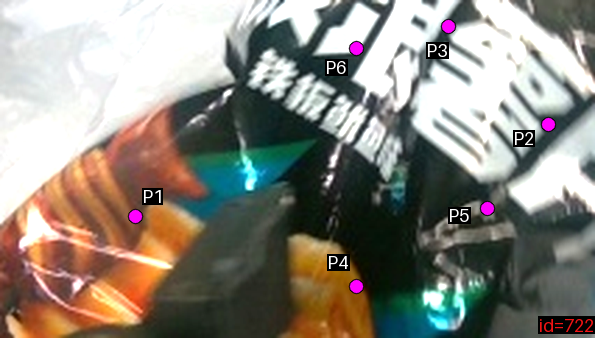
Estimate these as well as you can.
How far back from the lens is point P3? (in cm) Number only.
8.9

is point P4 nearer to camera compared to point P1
Yes.

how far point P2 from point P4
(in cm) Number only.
3.7

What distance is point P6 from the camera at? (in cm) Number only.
9.5

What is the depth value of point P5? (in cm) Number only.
8.3

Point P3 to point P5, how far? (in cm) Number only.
2.8

